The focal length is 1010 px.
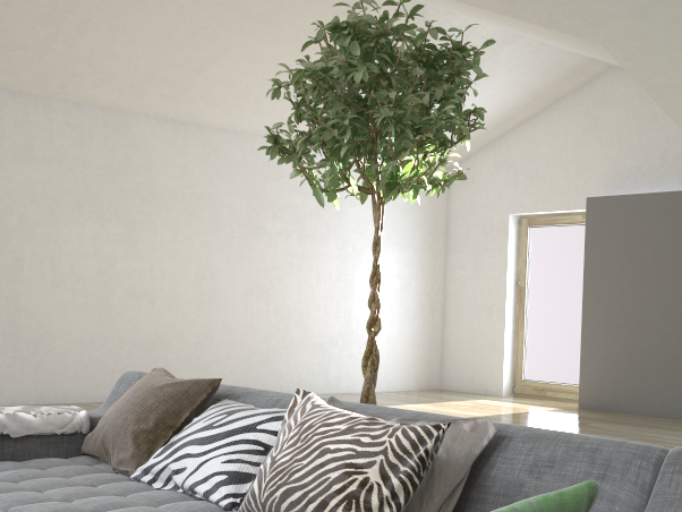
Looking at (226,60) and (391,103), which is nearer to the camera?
(391,103)

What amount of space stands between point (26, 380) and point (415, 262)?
5095 millimetres

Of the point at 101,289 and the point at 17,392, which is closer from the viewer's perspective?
the point at 17,392

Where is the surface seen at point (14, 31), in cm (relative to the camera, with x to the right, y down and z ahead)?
(-261, -179, 813)

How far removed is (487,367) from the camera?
12.0 meters

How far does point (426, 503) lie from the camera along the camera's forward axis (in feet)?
7.58

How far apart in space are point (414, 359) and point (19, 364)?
503cm

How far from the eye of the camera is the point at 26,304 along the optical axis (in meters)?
8.97

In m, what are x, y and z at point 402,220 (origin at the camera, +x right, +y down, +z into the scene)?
(0.74, -0.42, 12.13)

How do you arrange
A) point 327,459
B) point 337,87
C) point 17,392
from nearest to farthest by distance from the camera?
point 327,459 → point 337,87 → point 17,392

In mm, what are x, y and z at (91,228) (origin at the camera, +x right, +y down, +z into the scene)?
(-2331, -254, 9400)

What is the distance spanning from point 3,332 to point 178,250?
1956 millimetres

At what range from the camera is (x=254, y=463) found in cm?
275

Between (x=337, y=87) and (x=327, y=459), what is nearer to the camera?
(x=327, y=459)

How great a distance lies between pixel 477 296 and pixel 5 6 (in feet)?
21.5

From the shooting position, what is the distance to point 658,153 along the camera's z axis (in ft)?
34.5

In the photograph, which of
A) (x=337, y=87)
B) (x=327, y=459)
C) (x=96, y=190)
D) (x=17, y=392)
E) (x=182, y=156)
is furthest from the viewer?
(x=182, y=156)

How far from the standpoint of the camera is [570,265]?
1148cm

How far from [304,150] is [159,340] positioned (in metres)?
6.49

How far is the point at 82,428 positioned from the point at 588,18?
14.6ft

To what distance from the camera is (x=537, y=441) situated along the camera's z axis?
236 centimetres

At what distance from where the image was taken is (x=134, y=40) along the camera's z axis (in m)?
8.61

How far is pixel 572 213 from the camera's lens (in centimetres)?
1150
